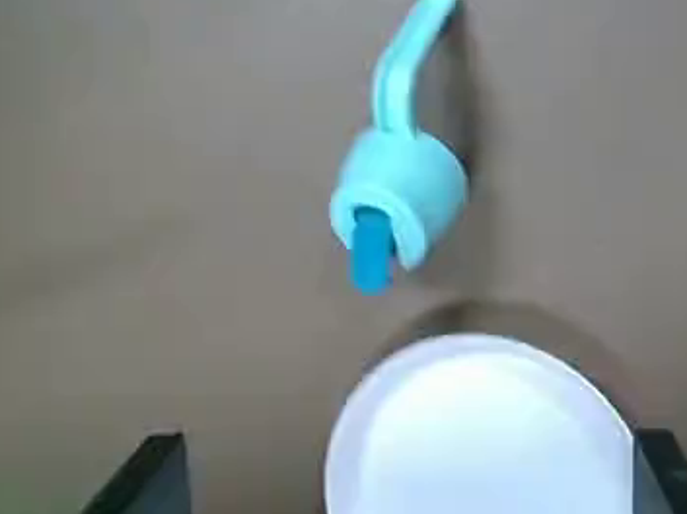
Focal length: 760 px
The gripper must shift which way to line up with the white plate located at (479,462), left or right? Format: JSON

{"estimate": "right"}

What vertical correction in the tool frame aligns the tool tip with the white plate in meters? Format: JSON Count down as positive.

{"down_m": 0.137}

how far forward along the gripper's axis is the white plate relative to the finger tips
(in meters) Format: JSON

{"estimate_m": 0.252}

